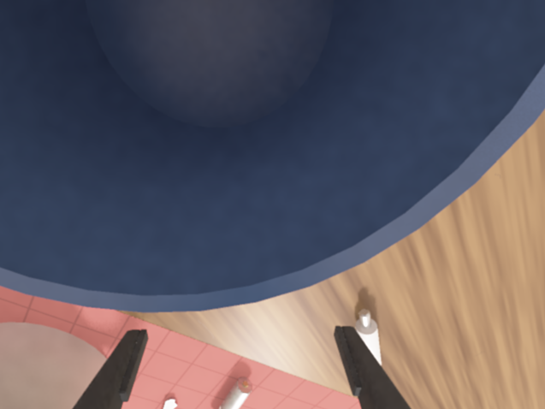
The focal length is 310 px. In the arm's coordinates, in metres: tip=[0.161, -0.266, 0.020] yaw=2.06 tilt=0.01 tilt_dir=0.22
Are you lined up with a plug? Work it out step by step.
Plug: pixel (369, 332)
Going straight down, the gripper lands at: (242, 279)
Gap right in the picture ≈ 0.067 m
Gap up in the picture ≈ -0.028 m
Picture right, in the arm's axes = (cos(yaw), sin(yaw)) = (cos(2.06), sin(2.06)) = (-0.470, 0.883)
Picture up, in the arm's axes = (-sin(yaw), cos(yaw)) = (-0.883, -0.470)
Move = gap right × picture right + gap up × picture up = 0.067 × (-0.470, 0.883) + (-0.028) × (-0.883, -0.470) = (-0.007, 0.072) m
Goal = tip + move = (0.161, -0.266) + (-0.007, 0.072) = (0.154, -0.194) m
Length of the move = √((-0.007)² + 0.072²) = 0.072 m
Lined up (within 0.02 m)? 0.072 ≥ 0.02, so no
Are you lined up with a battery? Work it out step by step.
Battery: pixel (237, 394)
Going straight down, the gripper lands at: (242, 279)
Gap right in the picture ≈ -0.003 m
Gap up in the picture ≈ -0.081 m
Picture right, in the arm's axes = (cos(yaw), sin(yaw)) = (cos(2.06), sin(2.06)) = (-0.470, 0.883)
Picture up, in the arm's axes = (-sin(yaw), cos(yaw)) = (-0.883, -0.470)
Move = gap right × picture right + gap up × picture up = -0.003 × (-0.470, 0.883) + (-0.081) × (-0.883, -0.470) = (0.073, 0.035) m
Goal = tip + move = (0.161, -0.266) + (0.073, 0.035) = (0.234, -0.231) m
Length of the move = √(0.073² + 0.035²) = 0.081 m
Lined up (within 0.02 m)? 0.081 ≥ 0.02, so no
